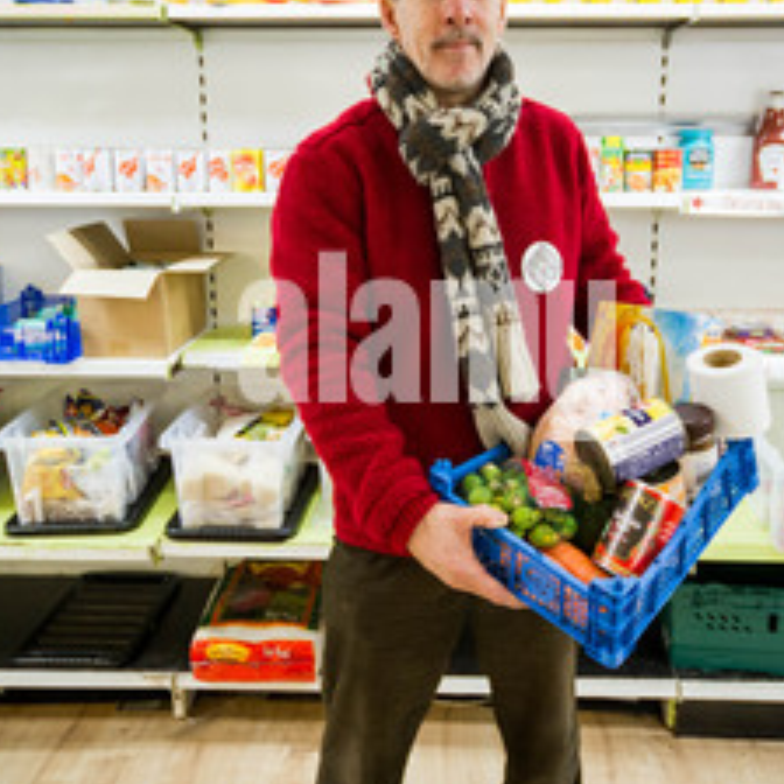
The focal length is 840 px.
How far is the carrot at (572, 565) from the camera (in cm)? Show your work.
Endpoints: (556, 543), (603, 579)
Actual size ~ 8.3 cm
Size in the image = sqrt((603 - 556)**2 + (579 - 543)**2) = 59 px
Depth = focal length * actual size / size in the image = 840 * 8.3 / 59 = 118.2 cm
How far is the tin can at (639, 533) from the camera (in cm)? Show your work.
Endpoints: (674, 476), (626, 577)
Actual size ~ 15.7 cm
Size in the image = sqrt((674 - 626)**2 + (577 - 476)**2) = 112 px
Depth = focal length * actual size / size in the image = 840 * 15.7 / 112 = 117.8 cm
